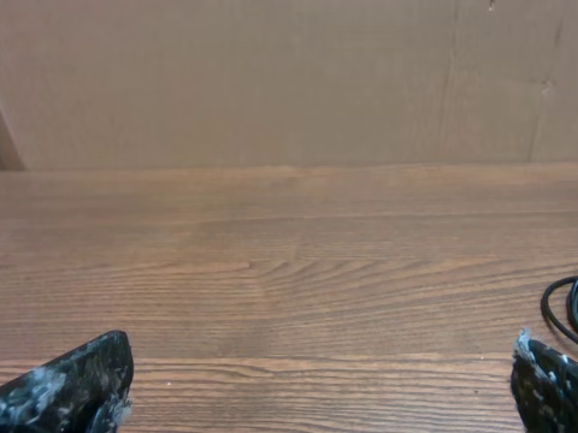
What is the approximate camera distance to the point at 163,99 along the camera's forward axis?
0.597 meters

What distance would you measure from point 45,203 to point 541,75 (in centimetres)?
71.6

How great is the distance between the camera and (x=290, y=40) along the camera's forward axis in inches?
21.14

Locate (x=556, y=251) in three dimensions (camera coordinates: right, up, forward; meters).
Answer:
(0.281, -0.037, 0.381)

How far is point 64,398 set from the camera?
76 mm

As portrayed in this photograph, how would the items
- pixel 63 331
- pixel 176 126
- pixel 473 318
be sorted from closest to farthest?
pixel 473 318 → pixel 63 331 → pixel 176 126

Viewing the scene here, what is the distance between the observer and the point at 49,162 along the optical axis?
672 millimetres

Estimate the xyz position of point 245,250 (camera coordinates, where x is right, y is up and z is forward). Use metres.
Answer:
(-0.046, -0.037, 0.430)

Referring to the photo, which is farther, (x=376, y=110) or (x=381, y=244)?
(x=376, y=110)

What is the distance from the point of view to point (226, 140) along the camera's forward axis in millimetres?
619

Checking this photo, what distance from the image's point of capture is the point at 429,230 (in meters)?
0.434

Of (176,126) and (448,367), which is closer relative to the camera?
(448,367)

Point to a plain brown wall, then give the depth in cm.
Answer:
[301,72], 55.7 cm

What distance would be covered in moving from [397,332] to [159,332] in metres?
0.197

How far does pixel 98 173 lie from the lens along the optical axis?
646 millimetres

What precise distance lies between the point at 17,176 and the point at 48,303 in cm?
37.5

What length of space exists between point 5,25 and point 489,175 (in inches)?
27.88

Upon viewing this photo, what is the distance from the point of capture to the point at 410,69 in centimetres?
53.8
